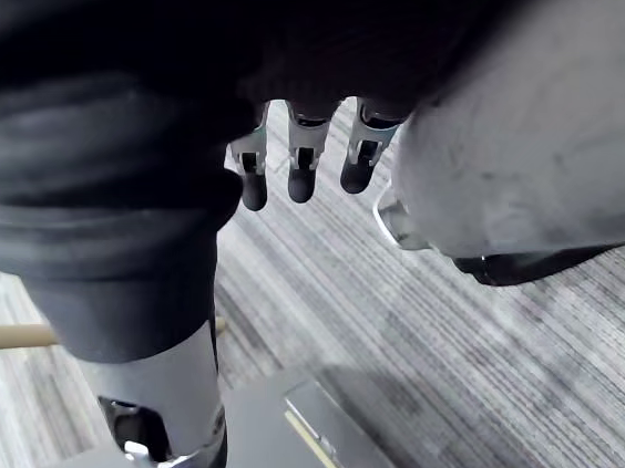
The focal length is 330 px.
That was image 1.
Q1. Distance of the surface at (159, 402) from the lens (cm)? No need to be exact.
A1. I'd say 6 cm.

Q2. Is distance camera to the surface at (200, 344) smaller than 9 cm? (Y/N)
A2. Y.

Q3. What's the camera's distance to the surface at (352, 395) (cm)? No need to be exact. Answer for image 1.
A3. 48 cm from the camera.

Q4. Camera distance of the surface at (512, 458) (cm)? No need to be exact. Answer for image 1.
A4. Approximately 41 cm.

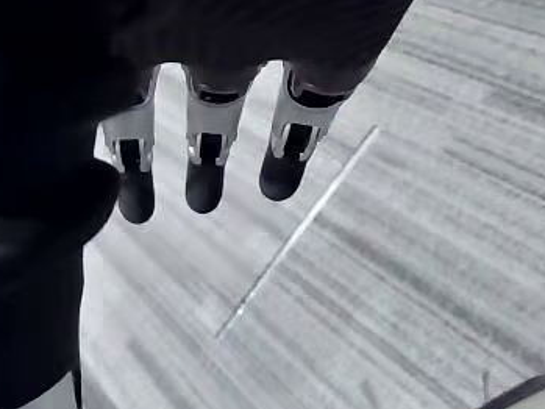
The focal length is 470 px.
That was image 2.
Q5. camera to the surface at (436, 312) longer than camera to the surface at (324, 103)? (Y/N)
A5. Y.

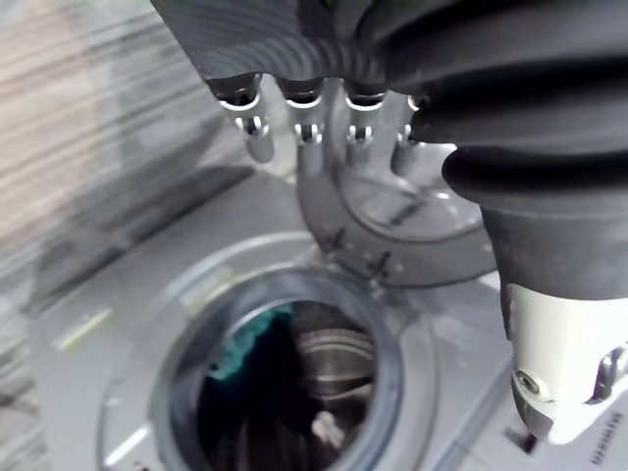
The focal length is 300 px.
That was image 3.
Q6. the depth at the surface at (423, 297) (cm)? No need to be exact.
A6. I'd say 39 cm.

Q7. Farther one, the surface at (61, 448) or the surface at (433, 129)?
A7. The surface at (61, 448) is more distant.

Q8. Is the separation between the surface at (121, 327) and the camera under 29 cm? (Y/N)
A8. N.

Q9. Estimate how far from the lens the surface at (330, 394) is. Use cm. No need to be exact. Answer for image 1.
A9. It's about 50 cm away.

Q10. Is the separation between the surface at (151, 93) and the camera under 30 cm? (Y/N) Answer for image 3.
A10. N.

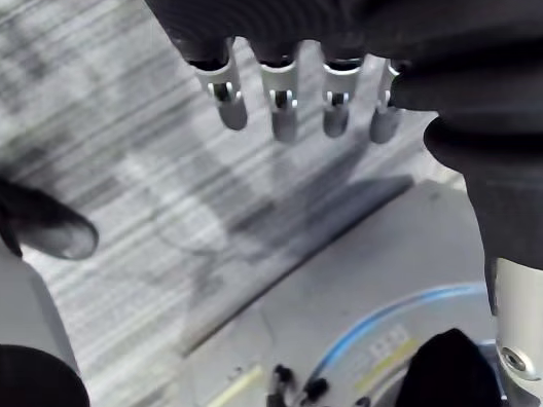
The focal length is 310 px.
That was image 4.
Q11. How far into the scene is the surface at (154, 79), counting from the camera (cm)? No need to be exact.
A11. Its depth is about 42 cm.

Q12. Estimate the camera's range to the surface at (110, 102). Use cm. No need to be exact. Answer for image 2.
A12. Estimated at 5 cm.

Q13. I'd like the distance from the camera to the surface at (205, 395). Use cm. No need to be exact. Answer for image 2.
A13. 58 cm.

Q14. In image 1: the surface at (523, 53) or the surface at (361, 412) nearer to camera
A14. I'd say the surface at (523, 53).

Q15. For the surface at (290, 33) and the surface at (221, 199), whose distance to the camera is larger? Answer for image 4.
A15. I'd go with the surface at (221, 199).

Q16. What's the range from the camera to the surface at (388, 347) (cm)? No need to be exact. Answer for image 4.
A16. 32 cm from the camera.

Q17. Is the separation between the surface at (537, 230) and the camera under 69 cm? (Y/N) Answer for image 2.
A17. Y.

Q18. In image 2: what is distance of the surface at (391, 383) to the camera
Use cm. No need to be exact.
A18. 49 cm, roughly.

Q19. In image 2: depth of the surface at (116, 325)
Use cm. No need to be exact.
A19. Depth: 70 cm.

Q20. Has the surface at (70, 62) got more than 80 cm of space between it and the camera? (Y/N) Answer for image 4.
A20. N.

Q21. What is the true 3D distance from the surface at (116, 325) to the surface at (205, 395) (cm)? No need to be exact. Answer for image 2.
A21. Around 20 cm.

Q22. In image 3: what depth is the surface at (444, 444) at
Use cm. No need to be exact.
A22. Estimated at 28 cm.

